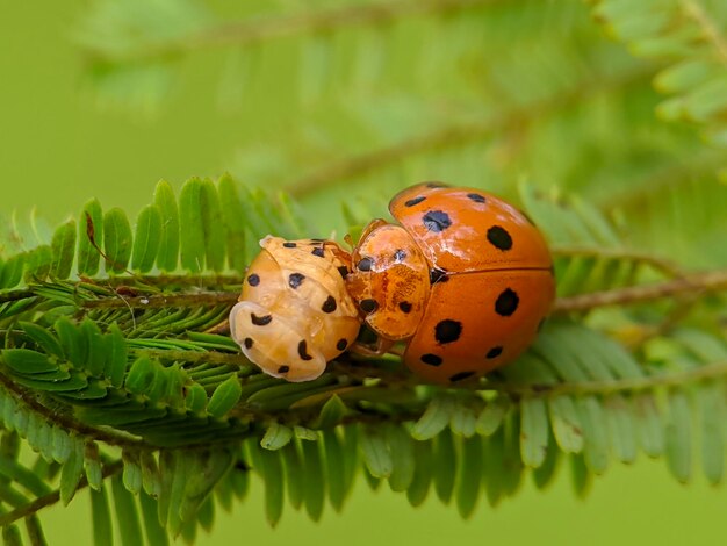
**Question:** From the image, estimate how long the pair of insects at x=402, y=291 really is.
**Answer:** 0.011 m

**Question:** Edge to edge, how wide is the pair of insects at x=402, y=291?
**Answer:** 0.006 m

